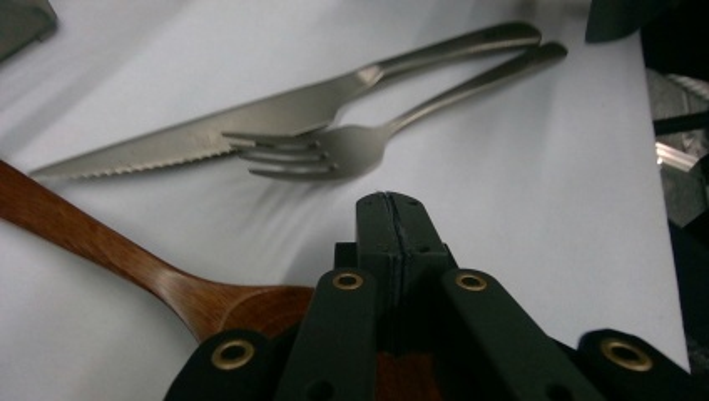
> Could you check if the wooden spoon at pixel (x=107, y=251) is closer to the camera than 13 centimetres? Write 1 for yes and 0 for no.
1
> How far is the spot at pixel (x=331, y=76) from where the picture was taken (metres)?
I'd estimate 0.161 metres.
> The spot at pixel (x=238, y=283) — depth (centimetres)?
Maybe 11.0 centimetres.
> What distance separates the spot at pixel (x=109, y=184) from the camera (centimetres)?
About 11.8 centimetres.
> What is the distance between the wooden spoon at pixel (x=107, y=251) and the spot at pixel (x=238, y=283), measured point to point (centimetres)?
About 3.6 centimetres, straight-line.
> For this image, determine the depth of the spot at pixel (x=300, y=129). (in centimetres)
The camera is 14.0 centimetres from the spot at pixel (x=300, y=129).
